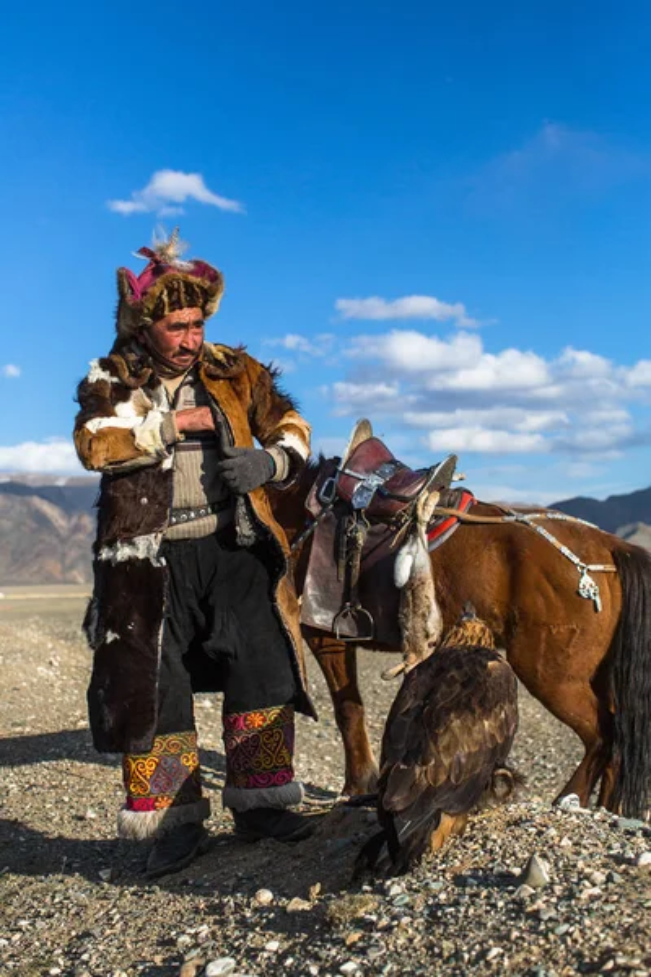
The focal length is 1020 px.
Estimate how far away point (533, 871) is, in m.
2.883
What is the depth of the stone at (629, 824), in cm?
360.9
